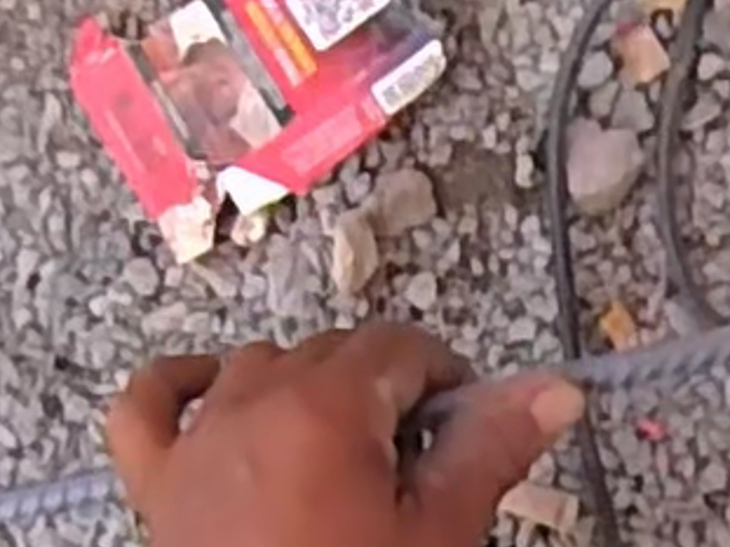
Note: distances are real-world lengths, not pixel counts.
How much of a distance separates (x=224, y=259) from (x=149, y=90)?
61 mm

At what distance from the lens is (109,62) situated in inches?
20.11

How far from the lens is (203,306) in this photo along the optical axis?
1.633ft

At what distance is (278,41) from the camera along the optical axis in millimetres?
498

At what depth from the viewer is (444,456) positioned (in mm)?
372

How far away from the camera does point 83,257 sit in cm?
51.0

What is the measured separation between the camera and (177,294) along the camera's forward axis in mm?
501

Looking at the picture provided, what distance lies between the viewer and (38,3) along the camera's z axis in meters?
0.53

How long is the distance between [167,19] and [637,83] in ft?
0.51

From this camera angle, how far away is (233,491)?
1.143 feet

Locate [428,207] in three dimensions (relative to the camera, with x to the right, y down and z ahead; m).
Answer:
(0.021, -0.021, 0.491)

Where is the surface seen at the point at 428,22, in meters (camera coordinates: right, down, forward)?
(0.021, -0.079, 0.481)

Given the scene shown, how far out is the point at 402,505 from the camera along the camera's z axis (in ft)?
1.18

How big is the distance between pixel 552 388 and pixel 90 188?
197mm

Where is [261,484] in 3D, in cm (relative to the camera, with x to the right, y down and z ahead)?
(-2.4, 4.9, 34.9)
